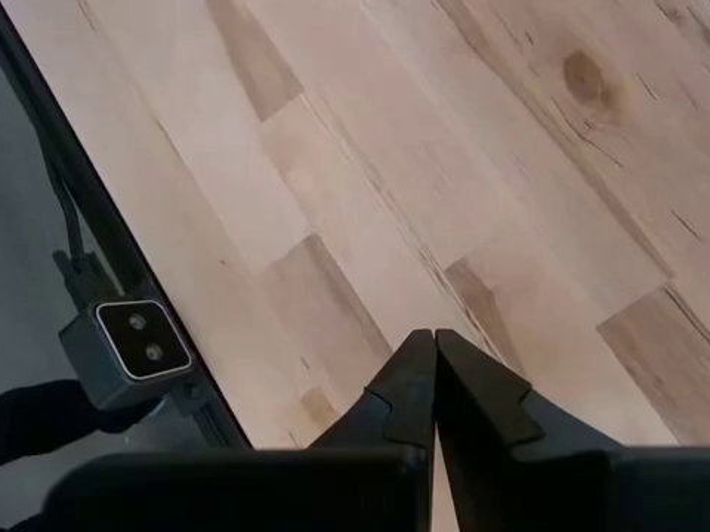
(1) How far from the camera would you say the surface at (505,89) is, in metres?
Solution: 0.238 metres
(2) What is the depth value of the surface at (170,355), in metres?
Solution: 0.254 metres
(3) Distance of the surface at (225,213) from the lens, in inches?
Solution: 11.0 inches
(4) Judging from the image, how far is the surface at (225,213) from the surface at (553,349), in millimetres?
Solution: 190 millimetres
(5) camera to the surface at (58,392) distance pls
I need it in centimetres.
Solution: 96.0 centimetres
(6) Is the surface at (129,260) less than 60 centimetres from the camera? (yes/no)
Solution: Yes
